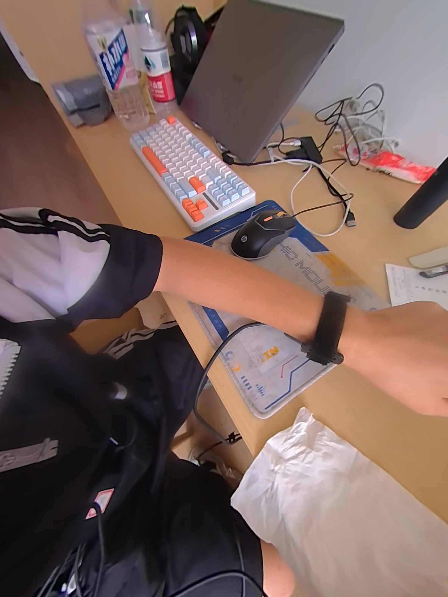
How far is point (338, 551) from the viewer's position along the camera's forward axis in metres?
0.17

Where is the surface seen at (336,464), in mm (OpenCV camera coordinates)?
(115, 170, 197)

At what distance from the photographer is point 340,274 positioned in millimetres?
297

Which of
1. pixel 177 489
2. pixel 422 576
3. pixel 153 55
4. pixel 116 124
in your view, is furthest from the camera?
pixel 116 124

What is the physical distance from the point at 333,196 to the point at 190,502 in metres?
0.67

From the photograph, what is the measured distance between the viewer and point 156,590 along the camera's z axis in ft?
0.92

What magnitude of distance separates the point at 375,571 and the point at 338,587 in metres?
0.04

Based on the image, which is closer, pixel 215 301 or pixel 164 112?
pixel 215 301

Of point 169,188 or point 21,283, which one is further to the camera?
point 169,188

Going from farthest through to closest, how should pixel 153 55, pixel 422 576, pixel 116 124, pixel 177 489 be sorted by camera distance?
pixel 116 124, pixel 153 55, pixel 177 489, pixel 422 576

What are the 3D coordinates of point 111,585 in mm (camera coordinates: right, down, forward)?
(-159, 404, 271)

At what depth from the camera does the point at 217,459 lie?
2.401ft

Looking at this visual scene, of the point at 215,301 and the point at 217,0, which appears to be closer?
the point at 215,301

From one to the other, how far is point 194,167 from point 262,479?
51.2 centimetres

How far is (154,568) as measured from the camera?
0.962ft

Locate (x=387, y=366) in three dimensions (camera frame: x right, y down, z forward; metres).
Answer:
(0.139, 0.058, 0.163)

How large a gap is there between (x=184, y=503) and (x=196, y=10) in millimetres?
1269

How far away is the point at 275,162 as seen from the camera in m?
0.43

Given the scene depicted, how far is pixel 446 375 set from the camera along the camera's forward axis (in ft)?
0.48

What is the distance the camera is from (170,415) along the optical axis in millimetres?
438

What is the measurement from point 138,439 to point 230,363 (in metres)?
0.27

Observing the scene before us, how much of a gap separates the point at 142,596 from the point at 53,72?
4.201ft

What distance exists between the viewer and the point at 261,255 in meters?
0.31
